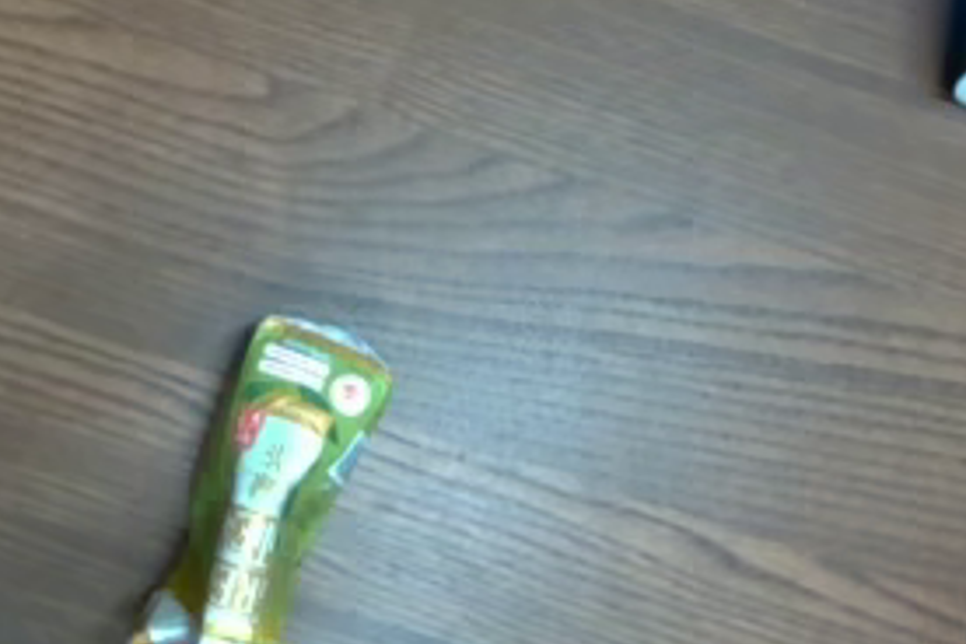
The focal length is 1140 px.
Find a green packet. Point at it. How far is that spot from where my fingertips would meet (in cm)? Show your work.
Where the fingertips would meet: at (350, 612), depth ≈ 9.5 cm
Green packet: at (306, 404), depth ≈ 39.7 cm
Ahead = object depth - fingertip depth = 39.7 - 9.5 = 30.2 cm
Right of the fingertips ≈ -1.8 cm
Down from the fingertips ≈ 3.4 cm
Total distance = sqrt(ahead^2 + right^2 + down^2) = sqrt(30.2^2 + (-1.8)^2 + 3.4^2) = 30.4 cm
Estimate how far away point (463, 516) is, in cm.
44.4
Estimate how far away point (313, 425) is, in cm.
39.5
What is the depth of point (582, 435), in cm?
45.6
